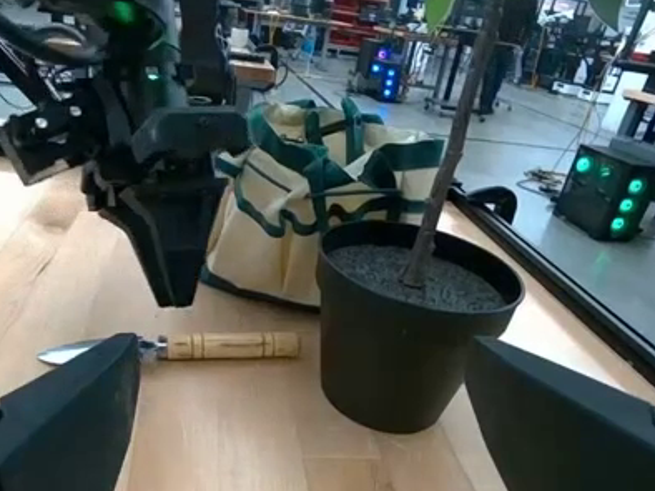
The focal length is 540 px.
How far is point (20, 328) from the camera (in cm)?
36.5
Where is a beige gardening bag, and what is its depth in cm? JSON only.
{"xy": [295, 170], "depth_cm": 37.5}
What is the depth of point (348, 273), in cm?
32.0
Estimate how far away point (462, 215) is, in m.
0.687
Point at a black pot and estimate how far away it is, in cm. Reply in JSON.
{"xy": [411, 332], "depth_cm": 27.8}
